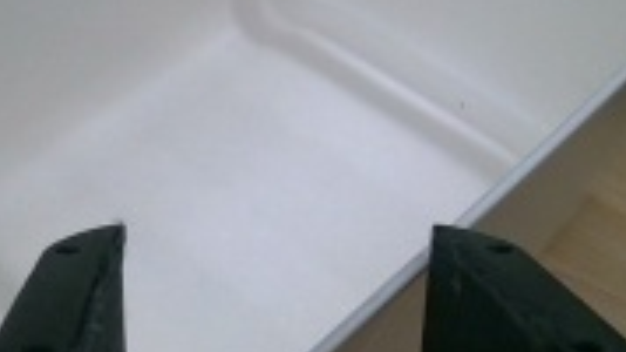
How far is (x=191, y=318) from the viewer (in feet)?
0.856

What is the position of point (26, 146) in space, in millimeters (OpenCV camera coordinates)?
(-113, -12, 291)

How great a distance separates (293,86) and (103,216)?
103 millimetres

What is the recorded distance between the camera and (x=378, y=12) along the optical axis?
344 millimetres

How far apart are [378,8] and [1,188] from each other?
0.176 m

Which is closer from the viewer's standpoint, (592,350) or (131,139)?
(592,350)

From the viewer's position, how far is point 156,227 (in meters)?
0.283

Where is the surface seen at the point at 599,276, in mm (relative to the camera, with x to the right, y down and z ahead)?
(103, 37, 292)

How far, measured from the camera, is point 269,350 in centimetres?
25.7

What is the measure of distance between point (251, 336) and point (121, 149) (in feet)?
0.318

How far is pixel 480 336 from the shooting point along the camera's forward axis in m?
0.087

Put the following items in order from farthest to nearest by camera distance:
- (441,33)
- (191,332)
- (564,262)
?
(441,33) → (564,262) → (191,332)

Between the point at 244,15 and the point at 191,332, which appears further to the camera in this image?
the point at 244,15

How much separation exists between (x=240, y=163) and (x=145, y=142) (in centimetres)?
4.0

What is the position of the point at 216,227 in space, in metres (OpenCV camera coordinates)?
(-0.037, 0.019, 0.286)

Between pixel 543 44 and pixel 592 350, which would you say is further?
pixel 543 44

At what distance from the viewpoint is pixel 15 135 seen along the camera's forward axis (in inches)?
11.33

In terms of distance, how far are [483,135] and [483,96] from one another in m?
0.017

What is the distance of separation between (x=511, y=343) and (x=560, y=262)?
225 mm

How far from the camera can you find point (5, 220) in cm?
27.7

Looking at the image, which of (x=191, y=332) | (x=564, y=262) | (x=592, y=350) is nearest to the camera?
(x=592, y=350)

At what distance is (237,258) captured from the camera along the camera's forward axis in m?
0.278

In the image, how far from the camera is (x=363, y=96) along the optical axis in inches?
13.23
